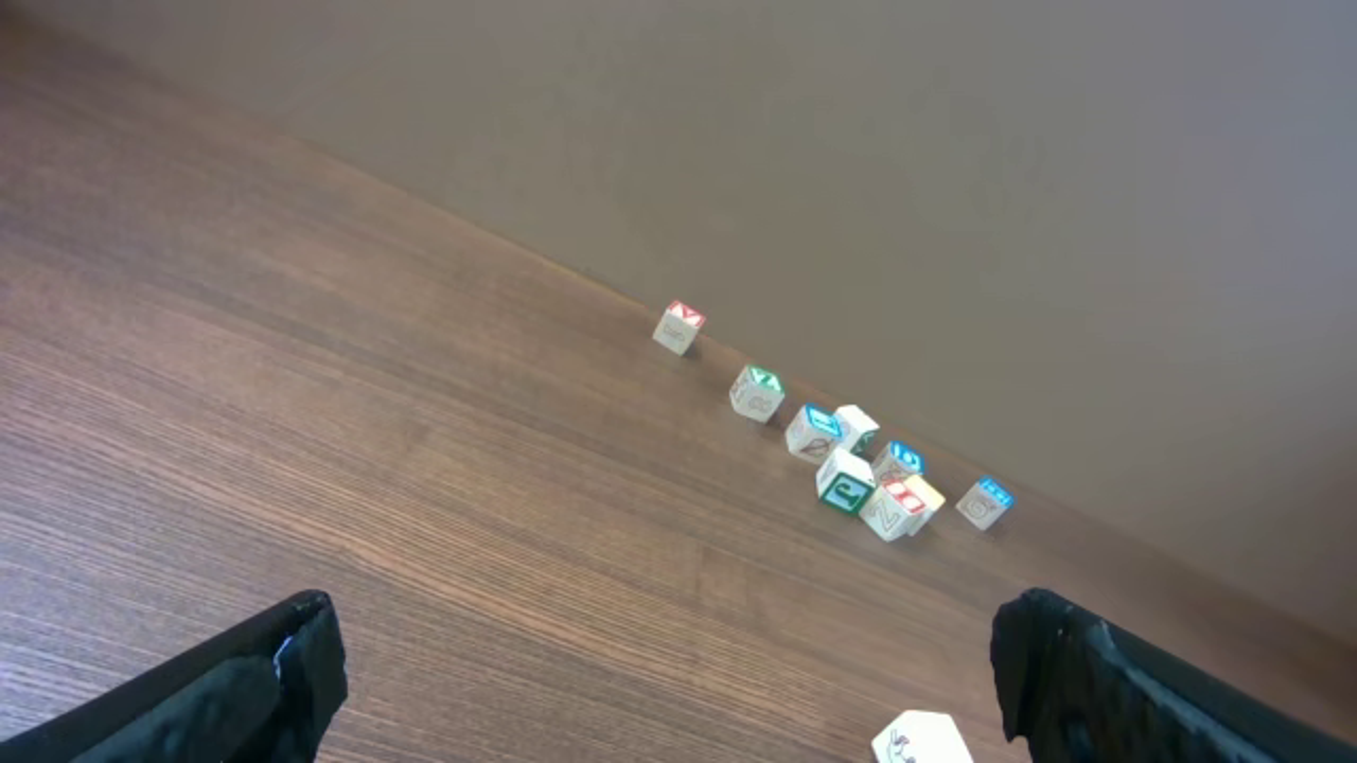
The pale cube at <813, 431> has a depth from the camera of 20 in.
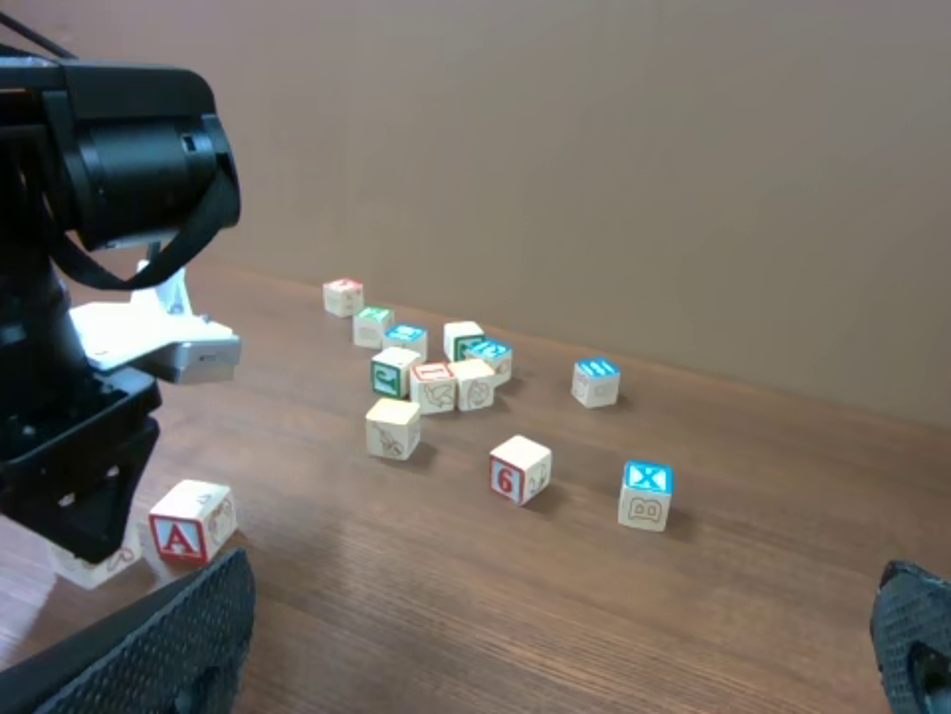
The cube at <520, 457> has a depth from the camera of 16 in.
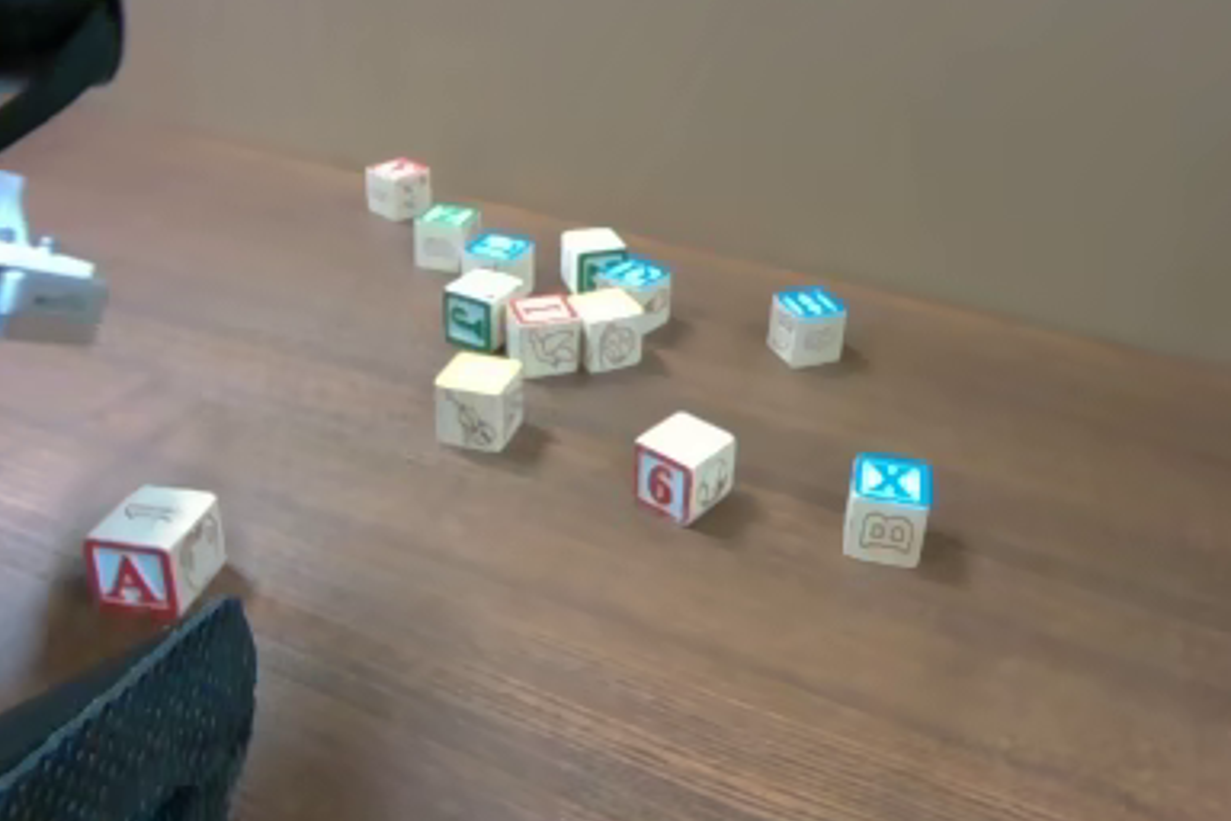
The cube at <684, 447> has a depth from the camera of 16 in.
